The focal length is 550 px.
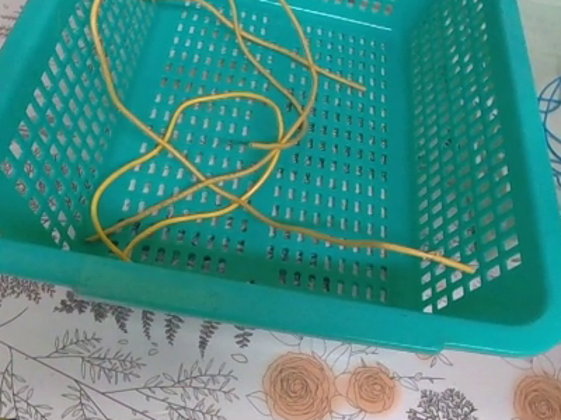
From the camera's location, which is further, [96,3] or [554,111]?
[554,111]

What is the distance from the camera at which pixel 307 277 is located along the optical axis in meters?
0.327

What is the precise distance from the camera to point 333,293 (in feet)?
1.063

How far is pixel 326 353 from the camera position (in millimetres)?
305

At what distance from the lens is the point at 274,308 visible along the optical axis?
0.657 ft

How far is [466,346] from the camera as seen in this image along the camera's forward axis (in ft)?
0.679

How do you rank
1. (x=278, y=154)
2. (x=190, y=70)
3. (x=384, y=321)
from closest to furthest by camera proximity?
(x=384, y=321) → (x=278, y=154) → (x=190, y=70)

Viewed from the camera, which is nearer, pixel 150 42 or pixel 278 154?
pixel 278 154

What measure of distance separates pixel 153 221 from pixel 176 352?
0.264ft

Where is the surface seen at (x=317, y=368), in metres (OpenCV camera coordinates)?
(0.021, 0.089, 0.300)

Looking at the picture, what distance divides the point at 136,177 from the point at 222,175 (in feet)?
0.174

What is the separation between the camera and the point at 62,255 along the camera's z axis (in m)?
0.197

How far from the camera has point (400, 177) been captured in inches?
15.00

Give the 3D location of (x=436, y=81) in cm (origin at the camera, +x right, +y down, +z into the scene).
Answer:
(10.9, -8.9, 38.5)

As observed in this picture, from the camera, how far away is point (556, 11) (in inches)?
20.61

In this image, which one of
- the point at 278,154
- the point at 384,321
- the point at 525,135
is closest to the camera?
the point at 384,321

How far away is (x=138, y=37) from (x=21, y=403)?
246 millimetres

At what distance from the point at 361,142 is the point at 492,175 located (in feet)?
0.405

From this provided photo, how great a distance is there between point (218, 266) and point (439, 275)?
0.127 meters

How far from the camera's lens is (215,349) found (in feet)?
0.971

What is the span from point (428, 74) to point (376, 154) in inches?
2.82

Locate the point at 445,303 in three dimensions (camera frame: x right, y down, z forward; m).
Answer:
(0.091, 0.052, 0.299)

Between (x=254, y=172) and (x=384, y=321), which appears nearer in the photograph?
(x=384, y=321)
